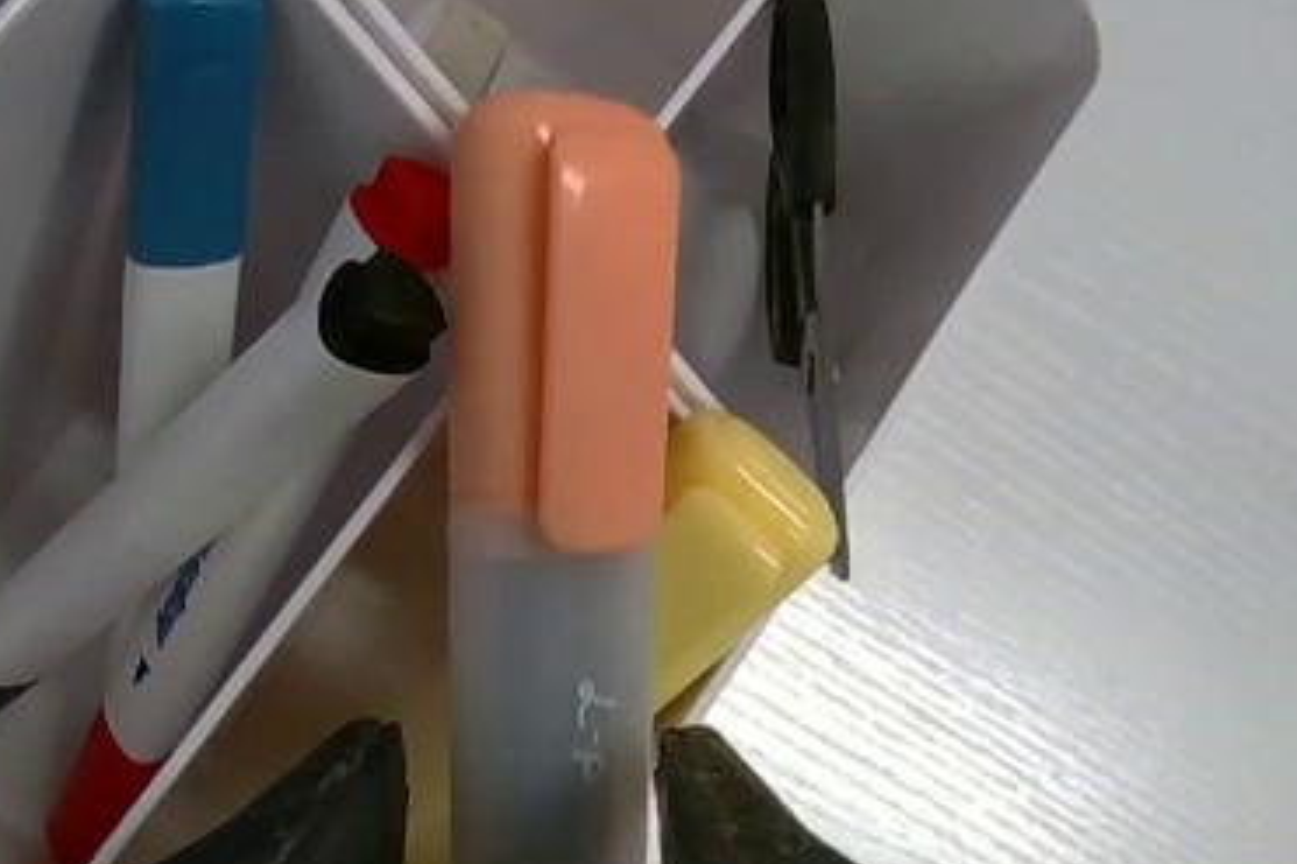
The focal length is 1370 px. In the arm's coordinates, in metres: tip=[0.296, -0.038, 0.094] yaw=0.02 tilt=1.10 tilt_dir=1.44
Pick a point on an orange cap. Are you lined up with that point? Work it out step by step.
Orange cap: pixel (564, 180)
Spot straight below the gripper: (526, 749)
Gap right in the picture ≈ -0.005 m (measured in the arm's xy plane; from this camera angle, the point appears right of the landing spot)
Gap up in the picture ≈ 0.047 m
Picture right, in the arm's axes = (cos(yaw), sin(yaw)) = (cos(0.02), sin(0.02)) = (1.000, 0.020)
Picture up, in the arm's axes = (-sin(yaw), cos(yaw)) = (-0.020, 1.000)
Move = gap right × picture right + gap up × picture up = -0.005 × (1.000, 0.020) + 0.047 × (-0.020, 1.000) = (-0.006, 0.047) m
Target = tip + move = (0.296, -0.038) + (-0.006, 0.047) = (0.290, 0.009) m
Length of the move = √((-0.006)² + 0.047²) = 0.047 m
Lined up (within 0.02 m)? 0.047 ≥ 0.02, so no
